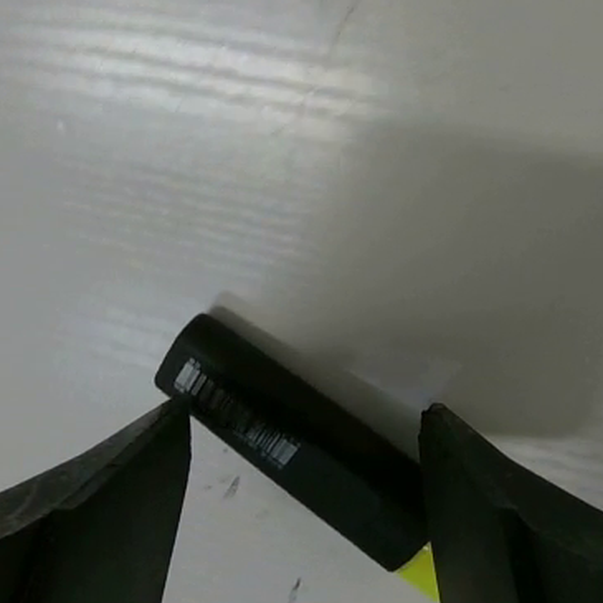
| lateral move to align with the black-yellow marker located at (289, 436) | Left: 0.1 inches. |
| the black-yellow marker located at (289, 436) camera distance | 5.6 inches. |
